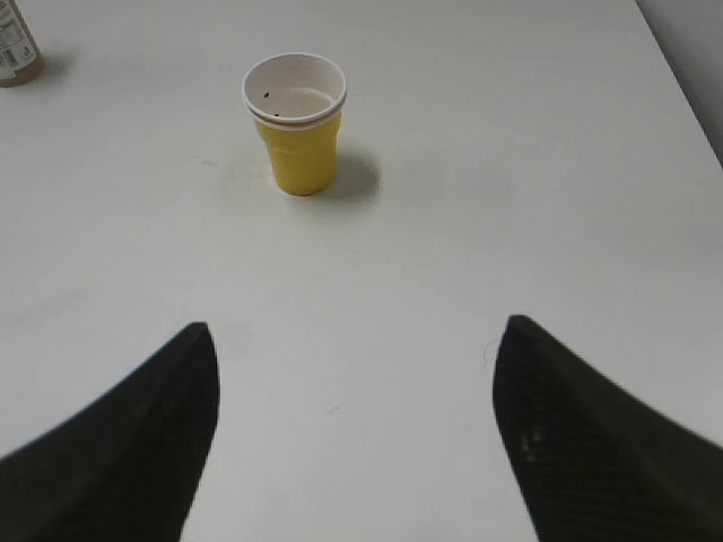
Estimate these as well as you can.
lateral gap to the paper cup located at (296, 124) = 35 mm left
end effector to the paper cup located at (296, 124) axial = 257 mm
